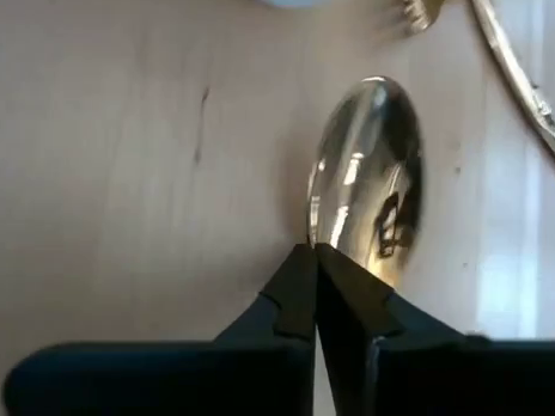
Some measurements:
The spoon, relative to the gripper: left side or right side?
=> Right
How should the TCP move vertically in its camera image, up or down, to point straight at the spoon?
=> Up
